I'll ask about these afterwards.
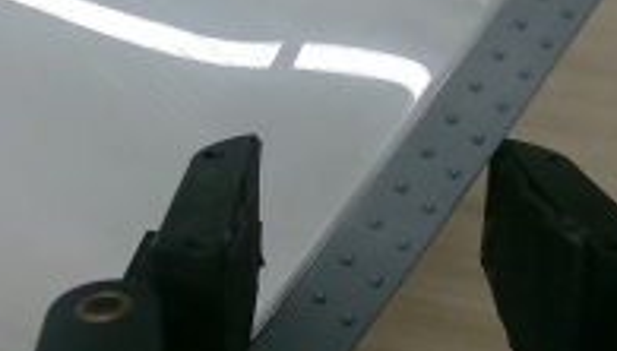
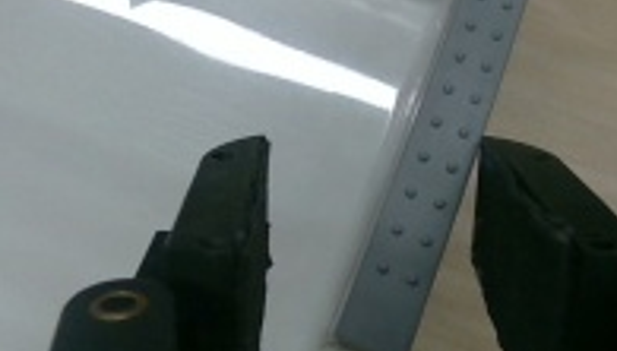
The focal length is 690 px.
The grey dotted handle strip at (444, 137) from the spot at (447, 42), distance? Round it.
2 cm
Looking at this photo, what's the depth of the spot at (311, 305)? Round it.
18 cm
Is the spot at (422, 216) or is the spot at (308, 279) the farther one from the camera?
The spot at (308, 279)
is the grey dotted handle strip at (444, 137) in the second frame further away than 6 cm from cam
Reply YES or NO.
YES
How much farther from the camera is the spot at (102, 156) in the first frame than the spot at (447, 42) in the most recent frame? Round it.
7 cm
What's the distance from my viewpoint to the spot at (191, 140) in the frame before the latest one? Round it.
19 cm
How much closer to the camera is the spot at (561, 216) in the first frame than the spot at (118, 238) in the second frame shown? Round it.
11 cm
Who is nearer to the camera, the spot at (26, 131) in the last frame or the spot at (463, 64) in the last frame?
The spot at (463, 64) in the last frame
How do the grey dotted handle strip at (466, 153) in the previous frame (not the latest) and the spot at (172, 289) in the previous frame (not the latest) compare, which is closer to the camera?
The spot at (172, 289) in the previous frame (not the latest)
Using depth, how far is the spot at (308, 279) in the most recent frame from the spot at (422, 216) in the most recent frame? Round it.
8 cm
